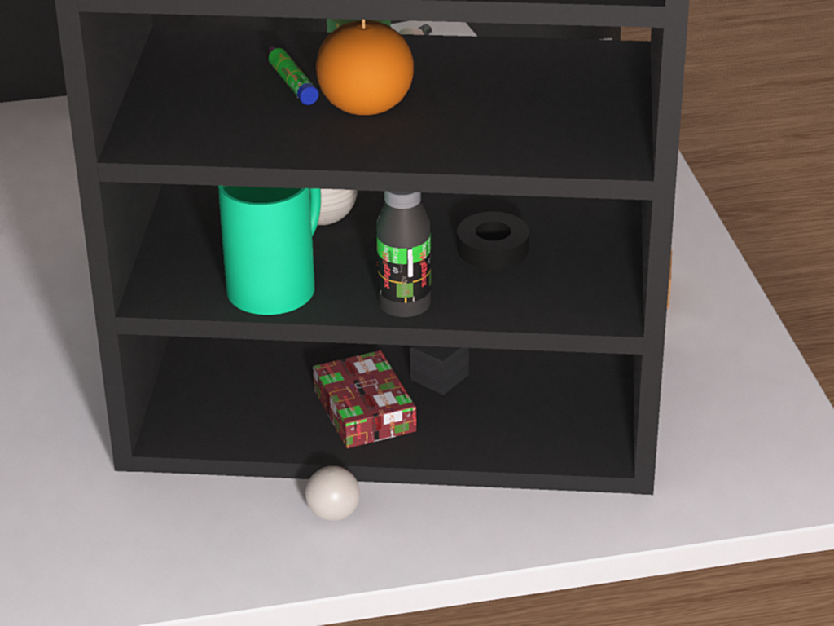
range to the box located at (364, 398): 1.8 metres
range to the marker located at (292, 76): 1.7 metres
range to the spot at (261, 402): 1.9 metres
